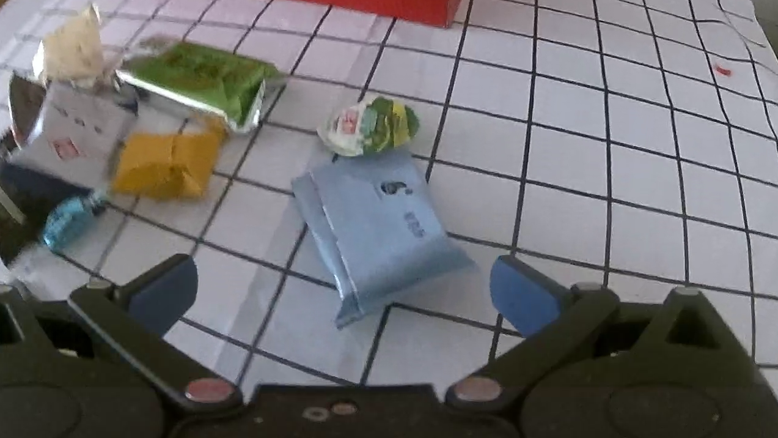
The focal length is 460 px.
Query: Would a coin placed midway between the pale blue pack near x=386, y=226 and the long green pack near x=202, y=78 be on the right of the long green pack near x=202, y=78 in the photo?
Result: yes
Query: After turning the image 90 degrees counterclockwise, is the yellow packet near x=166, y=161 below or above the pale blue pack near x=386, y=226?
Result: below
